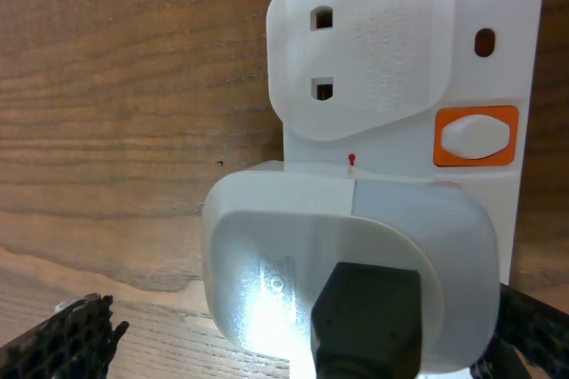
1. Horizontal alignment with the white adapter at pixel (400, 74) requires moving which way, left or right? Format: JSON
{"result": "right"}
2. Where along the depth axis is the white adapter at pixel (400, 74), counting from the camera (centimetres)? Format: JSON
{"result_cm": 8.7}
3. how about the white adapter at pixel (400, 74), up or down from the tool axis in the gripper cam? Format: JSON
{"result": "up"}
